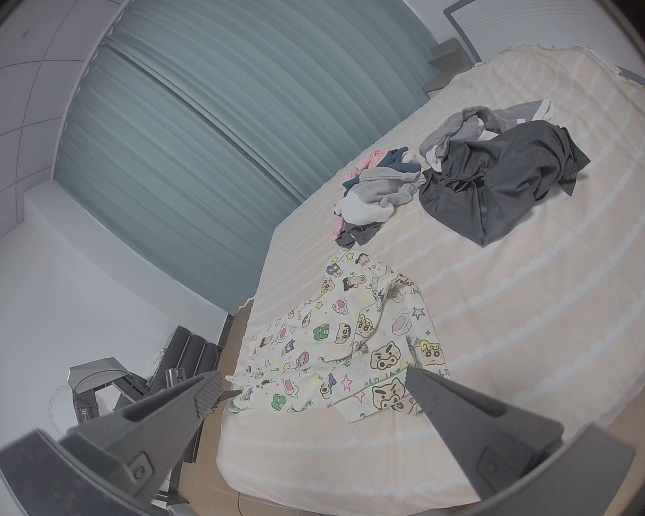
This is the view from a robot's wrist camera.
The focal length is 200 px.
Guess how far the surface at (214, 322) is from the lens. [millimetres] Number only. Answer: 2044
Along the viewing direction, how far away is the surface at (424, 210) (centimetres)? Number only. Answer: 47.7
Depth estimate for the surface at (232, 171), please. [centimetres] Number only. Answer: 144.8
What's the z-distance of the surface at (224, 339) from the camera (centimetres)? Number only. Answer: 206.9
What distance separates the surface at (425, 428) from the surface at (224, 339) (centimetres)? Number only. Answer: 239.5
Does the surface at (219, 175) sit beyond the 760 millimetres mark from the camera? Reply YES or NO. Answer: YES.
